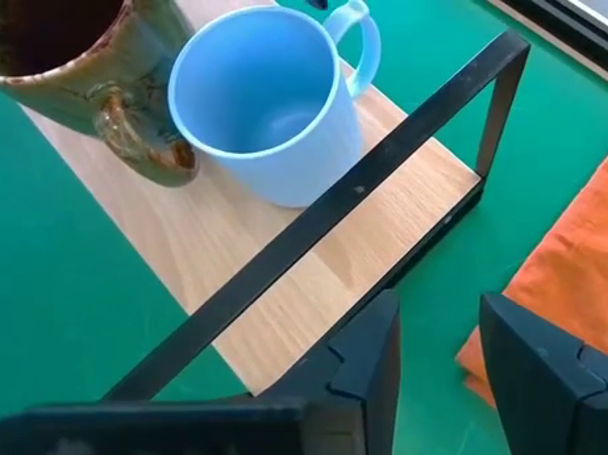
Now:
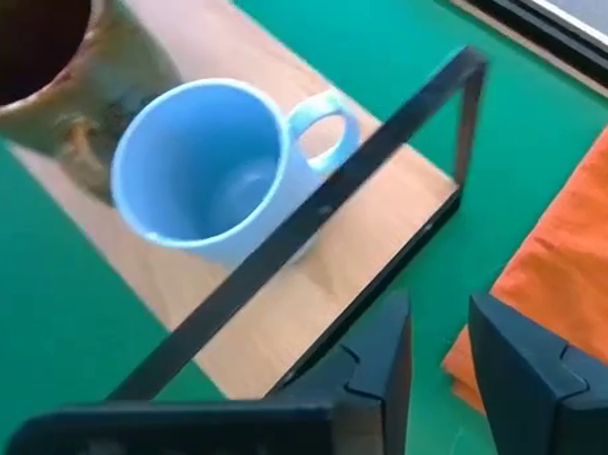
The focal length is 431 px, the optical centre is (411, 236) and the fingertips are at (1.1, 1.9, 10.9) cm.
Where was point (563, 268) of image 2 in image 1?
[582, 267]
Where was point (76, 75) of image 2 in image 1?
[114, 42]
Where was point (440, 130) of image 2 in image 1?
[467, 124]
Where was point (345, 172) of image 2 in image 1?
[382, 151]
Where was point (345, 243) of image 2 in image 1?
[365, 232]
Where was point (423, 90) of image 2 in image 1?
[463, 72]
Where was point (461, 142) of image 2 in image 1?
[487, 135]
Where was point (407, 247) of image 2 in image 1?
[427, 238]
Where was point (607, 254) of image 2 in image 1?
out of view
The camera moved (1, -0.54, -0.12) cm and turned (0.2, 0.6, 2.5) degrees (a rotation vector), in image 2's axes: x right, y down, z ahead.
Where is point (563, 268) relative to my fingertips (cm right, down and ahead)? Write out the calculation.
Match in image 1: (582, 267)
Lens distortion: small
With the camera's turn undone = (582, 267) rotated by (-0.2, -0.6, -2.5) degrees = (578, 261)
Parallax in x = 578 − 563 = 15 px
Pixels from centre = 578 − 411 = 167 px
Depth = (focal length × move right − pixels from centre × move ahead) / parallax = (431 × 1 − 167 × (-0.12)) / 15 = (431 − (-20.04)) / 15 = 451.04 / 15 = 30.1 cm
Right of the camera = (x − centre x) × depth / focal length = (563 − 411) × 30.1 / 431 = 10.6 cm
Down from the camera = (y − centre y) × depth / focal length = (268 − 236) × 30.1 / 431 = 2.2 cm
Offset = (right, down, depth) − fingertips = (10.6, 2.2, 30.1) − (1.1, 1.9, 10.9) = (9.5, 0.3, 19.2) cm
Between the fingers? no
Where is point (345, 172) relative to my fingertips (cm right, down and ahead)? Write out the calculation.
Match in image 1: (382, 151)
Lens distortion: small
With the camera's turn undone = (382, 151) rotated by (-0.2, -0.6, -2.5) degrees = (374, 154)
Parallax in x = 374 − 345 = 29 px
Pixels from centre = 374 − 411 = -37 px
Depth = (focal length × move right − pixels from centre × move ahead) / parallax = (431 × 1 − (-37) × (-0.12)) / 29 = (431 − 4.44) / 29 = 426.56 / 29 = 14.7 cm
Right of the camera = (x − centre x) × depth / focal length = (345 − 411) × 14.7 / 431 = -2.3 cm
Down from the camera = (y − centre y) × depth / focal length = (172 − 236) × 14.7 / 431 = -2.2 cm
Offset = (right, down, depth) − fingertips = (-2.3, -2.2, 14.7) − (1.1, 1.9, 10.9) = (-3.4, -4.1, 3.8) cm
Between the fingers? no
